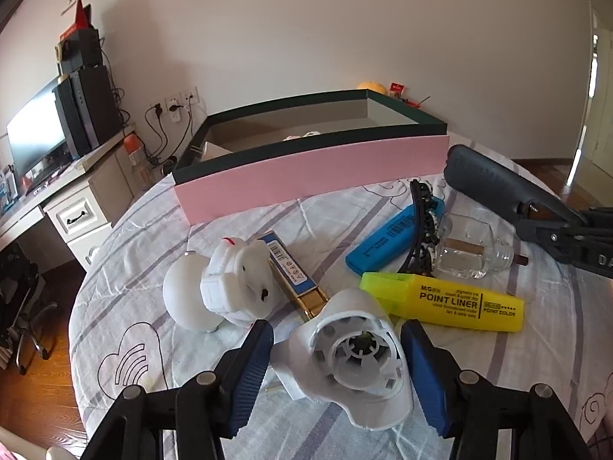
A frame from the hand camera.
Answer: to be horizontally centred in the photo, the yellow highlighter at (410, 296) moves left.
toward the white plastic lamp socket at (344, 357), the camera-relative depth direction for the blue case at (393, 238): closer
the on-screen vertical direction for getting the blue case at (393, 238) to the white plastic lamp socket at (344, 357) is down
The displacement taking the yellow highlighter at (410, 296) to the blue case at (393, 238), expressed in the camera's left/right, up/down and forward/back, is 0.1 cm to the left, 3.5 cm up and 4.1 cm forward.
